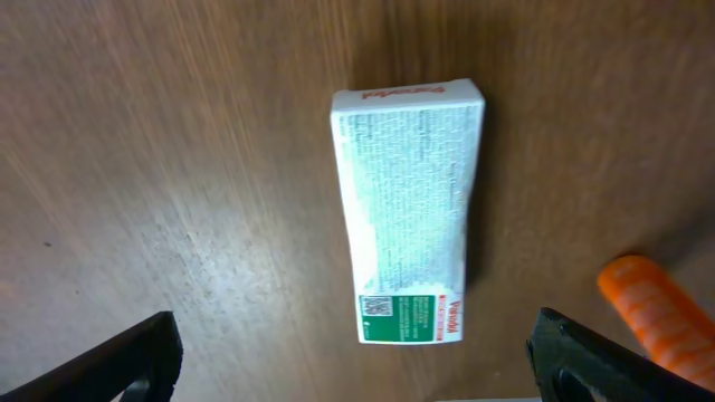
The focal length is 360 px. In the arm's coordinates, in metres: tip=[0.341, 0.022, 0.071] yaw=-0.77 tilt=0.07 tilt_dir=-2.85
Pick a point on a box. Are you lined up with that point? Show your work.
Box: at (408, 127)
Spot straight below the gripper: (361, 222)
Offset right in the picture ~ 0.015 m
Offset up in the picture ~ 0.038 m
Picture right, in the arm's axes = (cos(yaw), sin(yaw)) = (cos(-0.77), sin(-0.77)) = (0.718, -0.696)
Picture up, in the arm's axes = (-sin(yaw), cos(yaw)) = (0.696, 0.718)
Move = offset right * picture right + offset up * picture up = 0.015 * (0.718, -0.696) + 0.038 * (0.696, 0.718) = (0.037, 0.017) m
Goal = tip + move = (0.341, 0.022) + (0.037, 0.017) = (0.378, 0.039) m
Length of the move = sqrt(0.037**2 + 0.017**2) = 0.041 m
Lined up (within 0.02 m)? 0.041 >= 0.02, so no
